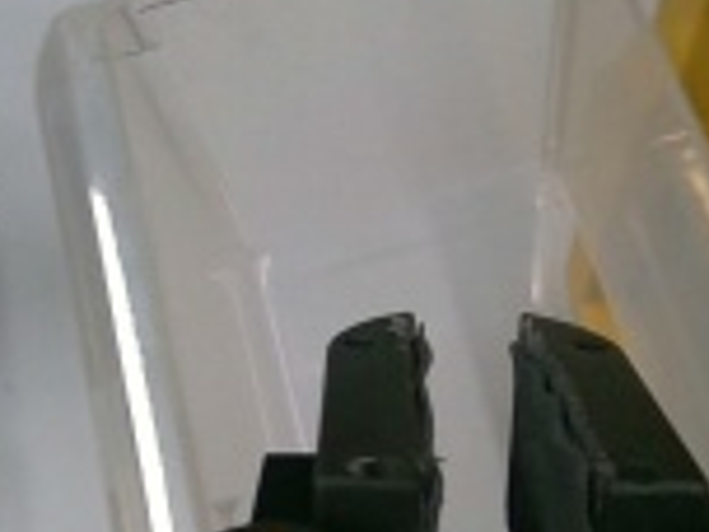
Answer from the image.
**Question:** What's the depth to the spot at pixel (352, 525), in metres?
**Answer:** It's roughly 0.077 metres from the lens.

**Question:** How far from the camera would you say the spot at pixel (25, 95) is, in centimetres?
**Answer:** It's 38.8 centimetres away.

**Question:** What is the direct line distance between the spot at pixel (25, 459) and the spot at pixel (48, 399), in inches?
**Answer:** About 0.8 inches, straight-line.

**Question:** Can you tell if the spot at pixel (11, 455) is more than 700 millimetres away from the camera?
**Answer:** no

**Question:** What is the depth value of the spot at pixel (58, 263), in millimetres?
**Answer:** The camera is 357 millimetres from the spot at pixel (58, 263).

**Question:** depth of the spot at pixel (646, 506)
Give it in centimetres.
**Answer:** It's about 6.9 centimetres away.

